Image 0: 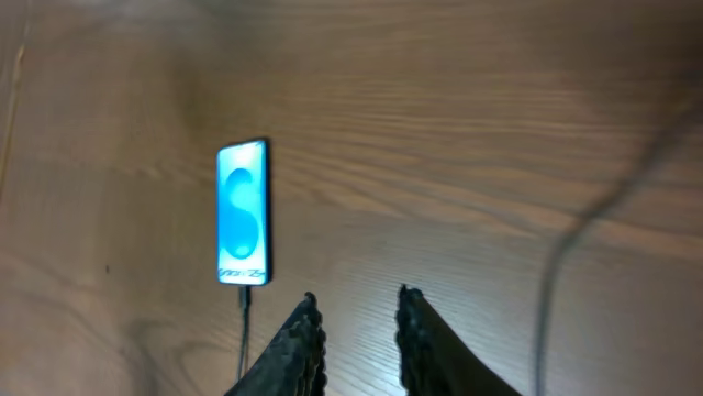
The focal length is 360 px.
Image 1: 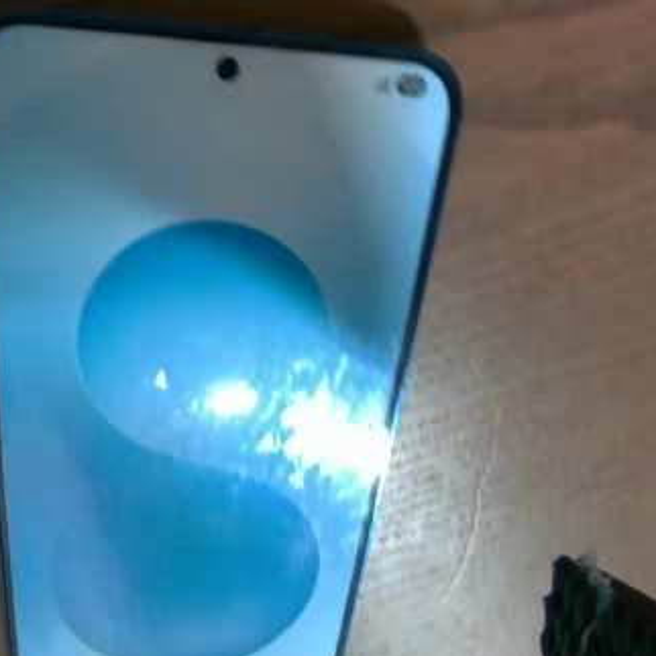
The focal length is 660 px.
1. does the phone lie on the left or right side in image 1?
left
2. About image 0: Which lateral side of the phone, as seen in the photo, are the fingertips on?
right
